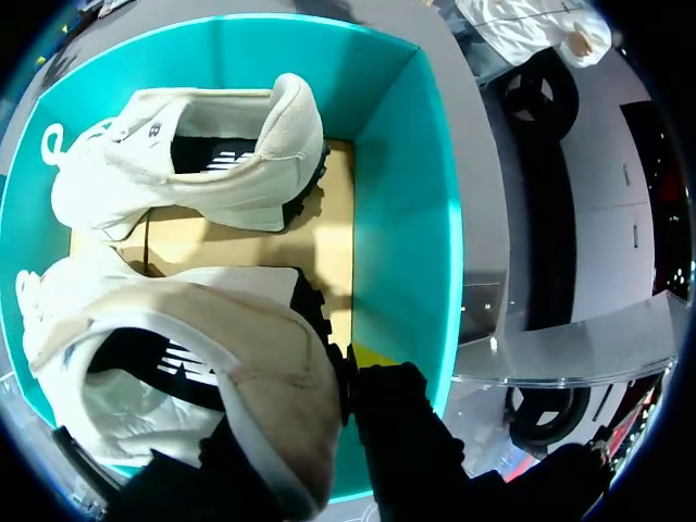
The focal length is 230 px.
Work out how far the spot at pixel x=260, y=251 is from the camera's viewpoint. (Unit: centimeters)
Its depth is about 20.2 centimeters.
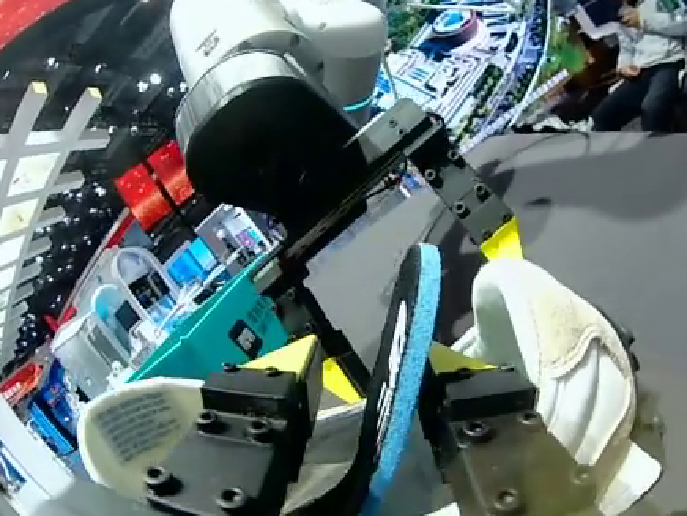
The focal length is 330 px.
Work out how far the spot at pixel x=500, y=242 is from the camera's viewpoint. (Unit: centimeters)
Its depth is about 12.5 centimeters.
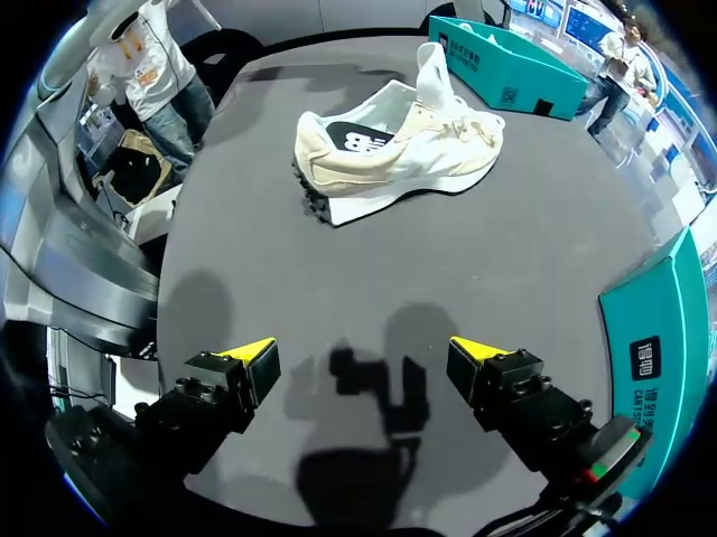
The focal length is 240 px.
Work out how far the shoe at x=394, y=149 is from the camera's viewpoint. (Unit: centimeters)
Its depth is about 20.2 centimeters.
